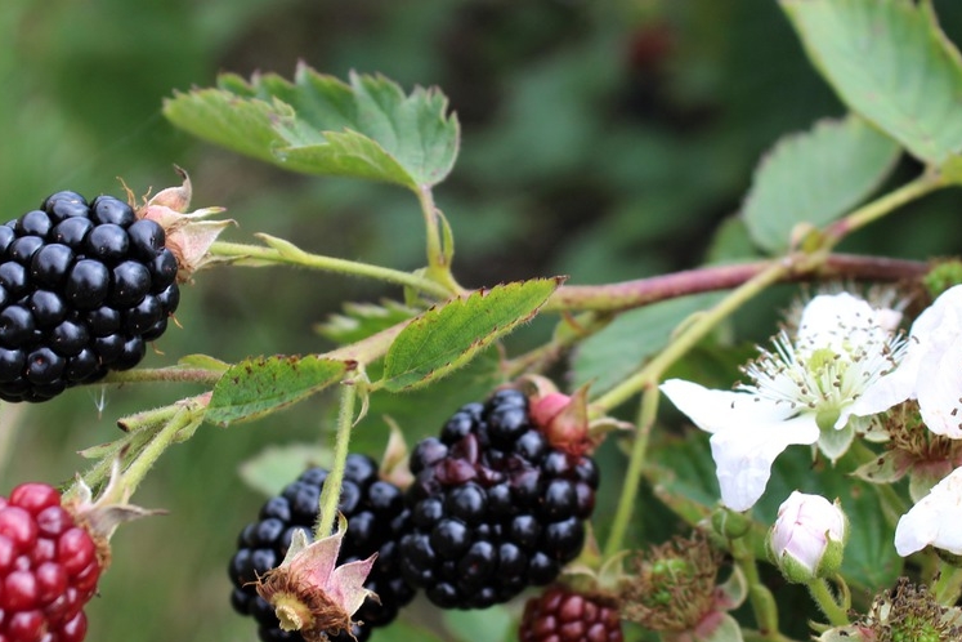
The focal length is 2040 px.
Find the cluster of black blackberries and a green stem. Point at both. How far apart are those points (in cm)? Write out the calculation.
Cluster of black blackberries: at (439, 518), depth: about 21.2 cm
Green stem: at (329, 266), depth: about 21.1 cm
Difference across the image: about 2.8 cm
Depth difference = 21.2 - 21.1 = 0.1 cm
Straight-line distance = sqrt(difference across the image^2 + depth difference^2) = sqrt(2.8^2 + 0.1^2) = 2.8 cm
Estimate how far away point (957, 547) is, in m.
0.20
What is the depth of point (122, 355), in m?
0.20
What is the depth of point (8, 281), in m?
0.20
